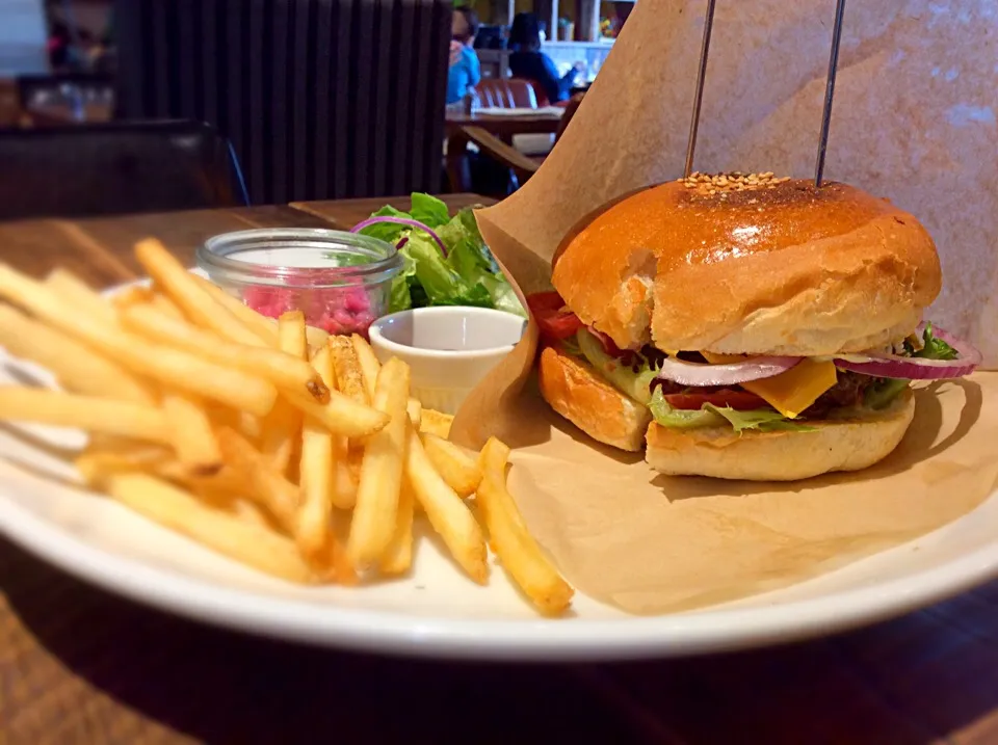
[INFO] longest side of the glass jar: 7 centimeters
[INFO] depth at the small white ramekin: 48 centimeters
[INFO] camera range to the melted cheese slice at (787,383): 39 centimeters
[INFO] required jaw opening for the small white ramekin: 5 centimeters
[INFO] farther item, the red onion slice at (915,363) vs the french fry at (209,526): The red onion slice
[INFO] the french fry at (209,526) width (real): 1 centimeter
